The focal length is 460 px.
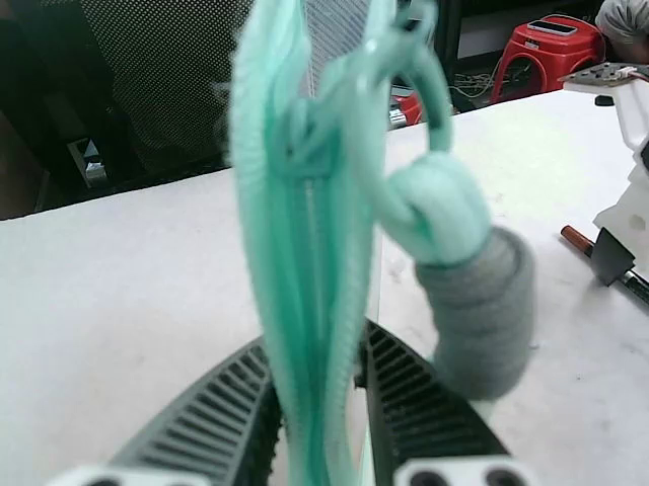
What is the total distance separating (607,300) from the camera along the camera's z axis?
29.3 cm

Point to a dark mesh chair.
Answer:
[152,71]

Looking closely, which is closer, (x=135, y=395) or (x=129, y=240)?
(x=135, y=395)

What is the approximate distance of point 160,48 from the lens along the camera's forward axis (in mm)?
570

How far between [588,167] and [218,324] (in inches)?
12.96

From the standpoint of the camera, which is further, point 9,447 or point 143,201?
point 143,201

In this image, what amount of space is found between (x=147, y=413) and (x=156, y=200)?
211 millimetres

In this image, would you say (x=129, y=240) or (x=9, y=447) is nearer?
(x=9, y=447)

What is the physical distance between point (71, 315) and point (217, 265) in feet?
0.349

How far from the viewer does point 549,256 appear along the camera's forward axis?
325 millimetres

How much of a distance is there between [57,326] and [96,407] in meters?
0.084

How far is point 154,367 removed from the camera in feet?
0.929

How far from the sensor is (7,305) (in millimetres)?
344

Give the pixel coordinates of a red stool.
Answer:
[548, 46]

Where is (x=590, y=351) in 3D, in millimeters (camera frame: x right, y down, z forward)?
(151, 62, 264)

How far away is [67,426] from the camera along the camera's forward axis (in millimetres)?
263

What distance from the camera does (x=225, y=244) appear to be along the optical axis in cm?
35.8

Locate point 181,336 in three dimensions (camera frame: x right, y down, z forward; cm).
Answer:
(-9.5, 6.0, 29.7)

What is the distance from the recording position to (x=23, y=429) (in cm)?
26.5
